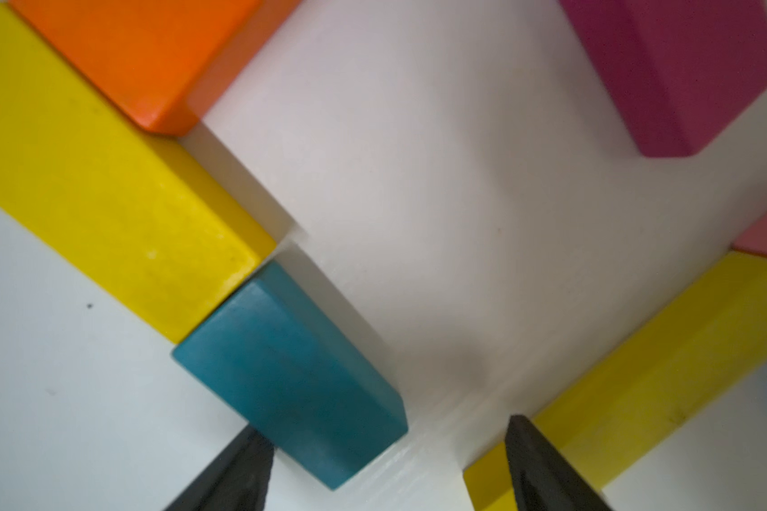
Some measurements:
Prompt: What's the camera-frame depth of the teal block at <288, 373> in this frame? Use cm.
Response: About 7.8 centimetres from the camera.

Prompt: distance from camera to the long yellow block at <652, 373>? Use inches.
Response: 3.8 inches, roughly.

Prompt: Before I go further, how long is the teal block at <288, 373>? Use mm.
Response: 60 millimetres, roughly.

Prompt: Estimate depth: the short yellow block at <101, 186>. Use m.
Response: The short yellow block at <101, 186> sits about 0.062 metres away.

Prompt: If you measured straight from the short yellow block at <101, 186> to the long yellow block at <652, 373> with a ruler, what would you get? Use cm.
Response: It comes to 15.6 centimetres.

